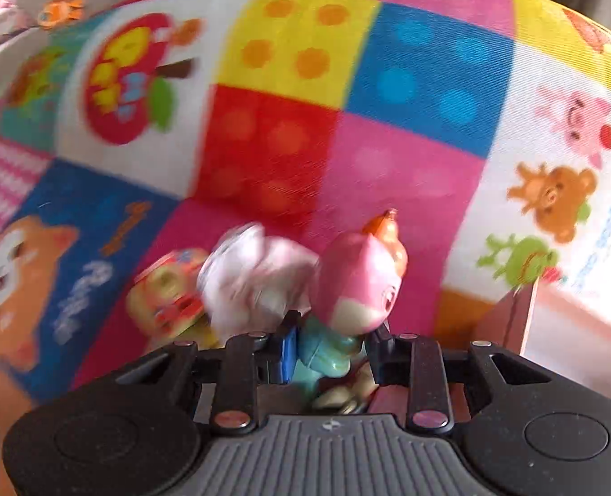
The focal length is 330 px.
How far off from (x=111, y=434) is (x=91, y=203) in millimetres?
251

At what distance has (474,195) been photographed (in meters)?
0.195

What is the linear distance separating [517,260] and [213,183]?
0.752 feet

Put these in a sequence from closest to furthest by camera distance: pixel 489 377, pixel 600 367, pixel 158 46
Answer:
pixel 489 377 < pixel 600 367 < pixel 158 46

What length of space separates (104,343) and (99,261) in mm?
63

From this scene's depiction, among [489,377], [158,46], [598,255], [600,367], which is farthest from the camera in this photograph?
[158,46]

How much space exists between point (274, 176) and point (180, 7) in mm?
184

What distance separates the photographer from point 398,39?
18.2 centimetres

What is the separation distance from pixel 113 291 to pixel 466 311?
237 mm

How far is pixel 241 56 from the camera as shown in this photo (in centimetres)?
20.8

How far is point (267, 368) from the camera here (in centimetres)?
9.6

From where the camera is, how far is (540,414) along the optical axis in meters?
0.048

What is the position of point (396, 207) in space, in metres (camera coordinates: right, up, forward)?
(0.059, 0.026, 0.213)

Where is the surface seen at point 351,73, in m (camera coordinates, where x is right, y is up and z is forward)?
(0.028, 0.112, 0.193)

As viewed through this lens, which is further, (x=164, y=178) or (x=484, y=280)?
(x=164, y=178)

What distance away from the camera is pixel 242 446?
5.1 cm

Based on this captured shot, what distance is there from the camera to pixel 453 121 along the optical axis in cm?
18.4

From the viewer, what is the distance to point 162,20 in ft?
0.736

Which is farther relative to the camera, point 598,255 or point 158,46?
point 158,46

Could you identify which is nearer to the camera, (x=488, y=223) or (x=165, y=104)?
(x=488, y=223)

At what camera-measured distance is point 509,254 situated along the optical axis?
0.204 meters

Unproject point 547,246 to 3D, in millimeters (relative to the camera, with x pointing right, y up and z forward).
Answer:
(171, 0, 193)

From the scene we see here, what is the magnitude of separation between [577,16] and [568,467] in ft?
1.217
